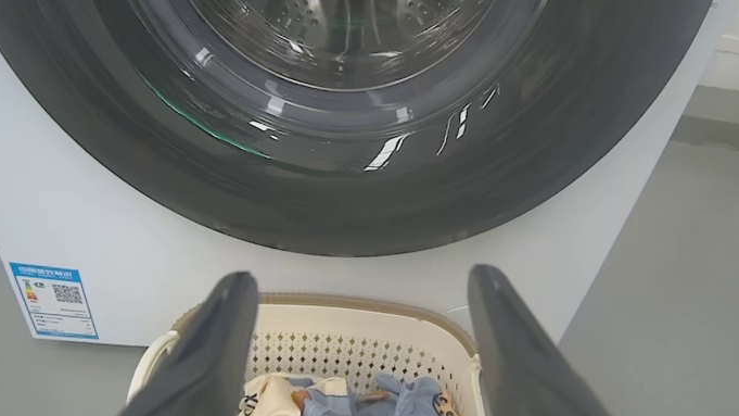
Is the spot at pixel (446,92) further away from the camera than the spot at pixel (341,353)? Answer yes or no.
no
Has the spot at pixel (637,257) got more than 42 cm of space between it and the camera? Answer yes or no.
yes
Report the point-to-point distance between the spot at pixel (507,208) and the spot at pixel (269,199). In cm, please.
18.5
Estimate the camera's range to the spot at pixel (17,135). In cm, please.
42.0
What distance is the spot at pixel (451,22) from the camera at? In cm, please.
40.1
